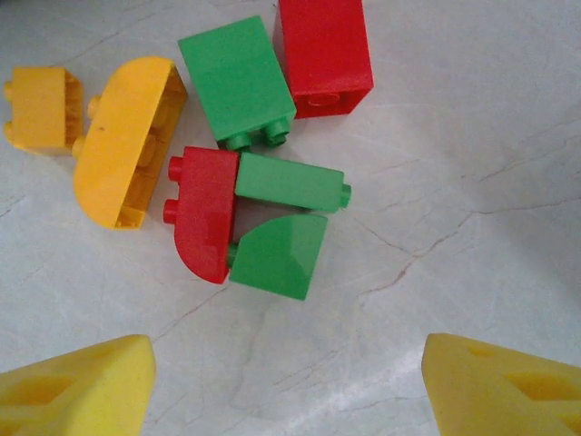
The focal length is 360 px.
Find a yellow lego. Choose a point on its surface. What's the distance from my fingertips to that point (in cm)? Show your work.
Where the fingertips would meet: at (288, 354), depth: about 9.3 cm
Yellow lego: at (45, 94), depth: about 13.6 cm
Forward = object depth - fingertip depth = 13.6 - 9.3 = 4.3 cm
Right of the fingertips: about -9.3 cm
Down from the fingertips: about -8.3 cm
Distance = sqrt(forward^2 + right^2 + down^2) = sqrt(4.3^2 + (-9.3)^2 + (-8.3)^2) = 13.2 cm
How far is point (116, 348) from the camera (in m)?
0.080
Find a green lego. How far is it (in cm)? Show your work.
Position in the image: (237, 76)
Opposite edges: (201, 103), (282, 72)
Apparent span = sqrt((282 - 201)^2 + (103 - 72)^2) = 87 px
Physical span: about 3.1 cm
Depth = focal length * physical span / apparent span = 360 * 3.1 / 87 = 12.8 cm
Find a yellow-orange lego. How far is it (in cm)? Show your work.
Position in the image: (122, 152)
Opposite edges: (95, 221), (152, 57)
Apparent span = sqrt((152 - 95)^2 + (221 - 57)^2) = 174 px
Physical span: about 6.0 cm
Depth = focal length * physical span / apparent span = 360 * 6.0 / 174 = 12.4 cm
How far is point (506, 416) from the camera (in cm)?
6.1
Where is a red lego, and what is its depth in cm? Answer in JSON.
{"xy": [320, 34], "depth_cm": 13.1}
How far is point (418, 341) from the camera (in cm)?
16.4
